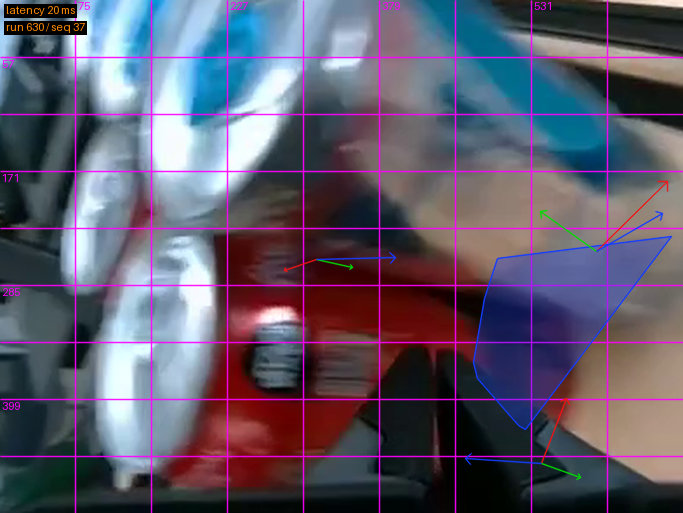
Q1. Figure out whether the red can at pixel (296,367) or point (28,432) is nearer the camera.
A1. Of point (28,432) and the red can at pixel (296,367), nearest the camera position is the red can at pixel (296,367).

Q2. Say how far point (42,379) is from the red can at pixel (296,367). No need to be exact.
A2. The vector from point (42,379) to the red can at pixel (296,367) has a length of 1078 millimeters.

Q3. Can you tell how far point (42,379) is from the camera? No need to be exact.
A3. Point (42,379) sits 1044 millimeters from the camera.

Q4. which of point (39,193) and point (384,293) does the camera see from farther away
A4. Between point (384,293) and point (39,193), the one that lies farther from the camera is point (39,193).

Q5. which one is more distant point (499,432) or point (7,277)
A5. When point (499,432) and point (7,277) are compared by camera distance, the farther is point (7,277).

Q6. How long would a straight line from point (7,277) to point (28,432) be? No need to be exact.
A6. The straight-line distance between point (7,277) and point (28,432) is 2659 millimeters.

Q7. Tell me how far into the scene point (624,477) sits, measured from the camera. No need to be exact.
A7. The range from the camera to point (624,477) is 57 millimeters.

